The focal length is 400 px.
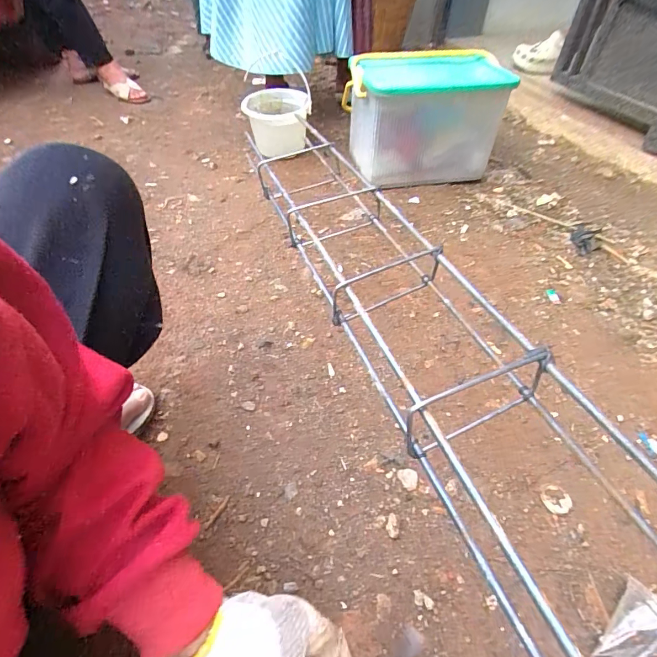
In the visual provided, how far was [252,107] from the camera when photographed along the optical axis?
1.10 meters

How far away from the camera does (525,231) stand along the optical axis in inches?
34.88

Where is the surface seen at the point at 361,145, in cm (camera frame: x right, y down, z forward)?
(8.5, -47.3, 104.7)

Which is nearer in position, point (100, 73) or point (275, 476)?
point (275, 476)

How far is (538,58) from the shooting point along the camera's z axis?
1318 mm

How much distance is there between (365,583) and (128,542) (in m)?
0.29

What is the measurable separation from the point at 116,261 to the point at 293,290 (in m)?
0.43

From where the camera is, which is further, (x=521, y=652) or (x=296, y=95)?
(x=296, y=95)

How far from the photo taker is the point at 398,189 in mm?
1005

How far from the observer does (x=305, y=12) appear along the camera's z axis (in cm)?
101.0

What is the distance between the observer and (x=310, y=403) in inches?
23.78

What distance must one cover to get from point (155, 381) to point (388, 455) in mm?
370

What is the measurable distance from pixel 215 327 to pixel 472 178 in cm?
75.2

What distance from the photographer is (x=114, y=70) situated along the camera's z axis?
1.59 m

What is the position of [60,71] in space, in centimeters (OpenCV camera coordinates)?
(-114.8, -110.1, 173.5)

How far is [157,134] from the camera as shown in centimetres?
136.5

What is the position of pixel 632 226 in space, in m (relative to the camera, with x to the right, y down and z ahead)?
(0.663, -0.223, 0.883)

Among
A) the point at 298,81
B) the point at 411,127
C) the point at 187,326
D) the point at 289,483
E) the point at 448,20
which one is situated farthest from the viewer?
the point at 448,20

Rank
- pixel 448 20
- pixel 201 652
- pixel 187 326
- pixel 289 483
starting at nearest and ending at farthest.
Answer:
pixel 201 652 → pixel 289 483 → pixel 187 326 → pixel 448 20

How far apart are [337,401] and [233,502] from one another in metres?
0.20

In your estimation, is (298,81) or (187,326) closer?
(187,326)

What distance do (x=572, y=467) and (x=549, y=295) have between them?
1.064 ft

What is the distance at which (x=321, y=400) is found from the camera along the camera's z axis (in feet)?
2.00
